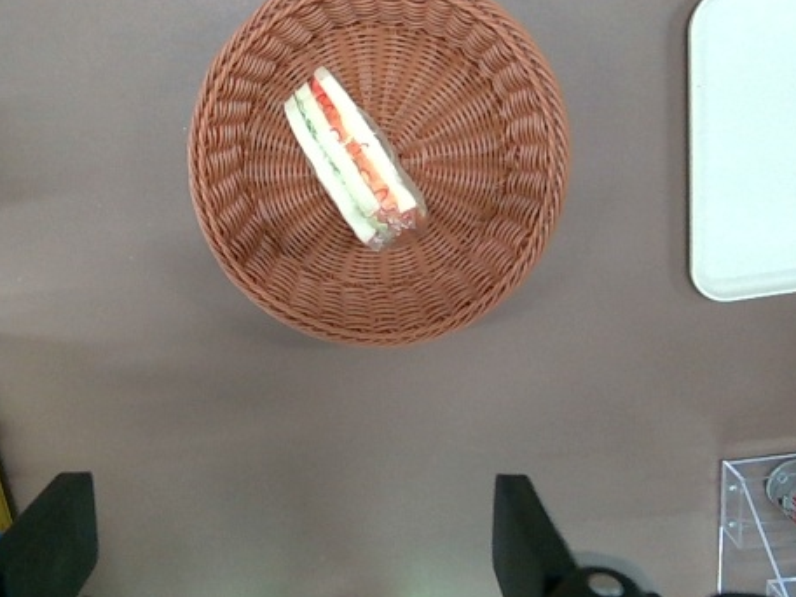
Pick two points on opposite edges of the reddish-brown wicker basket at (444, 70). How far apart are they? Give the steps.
Physical size: about 28.9 cm
Opposite edges: (189, 155), (568, 155)
Size in pixels = 568 - 189 = 379 px
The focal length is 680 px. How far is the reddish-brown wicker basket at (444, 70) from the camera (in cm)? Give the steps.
Depth = focal length * physical size / size in pixels = 680 * 28.9 / 379 = 51.9 cm
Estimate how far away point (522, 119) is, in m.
0.531
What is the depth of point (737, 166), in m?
0.570
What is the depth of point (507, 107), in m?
0.540
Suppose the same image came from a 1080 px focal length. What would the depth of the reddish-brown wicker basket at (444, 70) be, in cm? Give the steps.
Depth = focal length * physical size / size in pixels = 1080 * 28.9 / 379 = 82.4 cm
